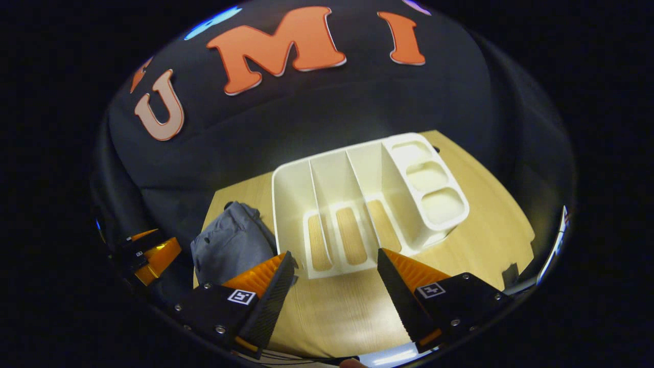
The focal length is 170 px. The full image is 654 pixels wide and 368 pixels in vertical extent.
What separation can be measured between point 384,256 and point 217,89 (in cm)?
56.6

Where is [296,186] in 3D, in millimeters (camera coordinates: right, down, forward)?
(-77, -5, 382)

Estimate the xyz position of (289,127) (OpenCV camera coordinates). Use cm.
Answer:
(-12.6, -22.4, 48.5)

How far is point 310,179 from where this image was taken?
1.233ft

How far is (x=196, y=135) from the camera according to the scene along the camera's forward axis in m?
0.394

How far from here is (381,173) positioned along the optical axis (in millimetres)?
396

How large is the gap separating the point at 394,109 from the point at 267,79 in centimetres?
42.8

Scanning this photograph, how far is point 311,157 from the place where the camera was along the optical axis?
0.338 metres

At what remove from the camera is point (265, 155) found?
556 mm

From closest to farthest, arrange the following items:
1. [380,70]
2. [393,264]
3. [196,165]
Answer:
[393,264] → [380,70] → [196,165]

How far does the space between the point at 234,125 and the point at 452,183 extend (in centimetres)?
59.8

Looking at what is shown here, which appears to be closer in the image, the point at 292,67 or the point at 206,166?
the point at 292,67

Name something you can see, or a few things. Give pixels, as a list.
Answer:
- cream plastic slotted bookshelf (368,199)

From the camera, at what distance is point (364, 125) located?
1.744 ft

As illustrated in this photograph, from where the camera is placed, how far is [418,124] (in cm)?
54.6

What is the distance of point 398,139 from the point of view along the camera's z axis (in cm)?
31.7

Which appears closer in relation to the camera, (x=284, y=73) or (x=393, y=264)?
(x=393, y=264)

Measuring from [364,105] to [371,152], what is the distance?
244mm
